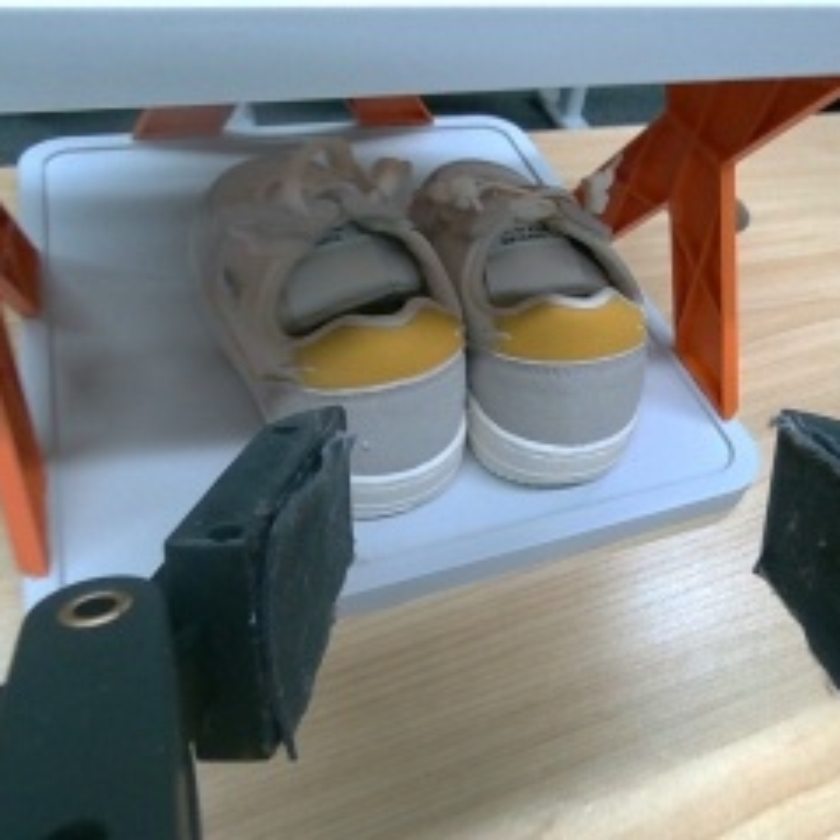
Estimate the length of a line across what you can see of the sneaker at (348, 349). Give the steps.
True size ~ 12.5 cm
Opposite edges: (284, 156), (401, 508)
Size in pixels = sqrt((401 - 284)**2 + (508 - 156)**2) = 371 px
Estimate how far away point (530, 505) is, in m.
0.250
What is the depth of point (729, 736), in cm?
21.9
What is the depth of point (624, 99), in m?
1.612
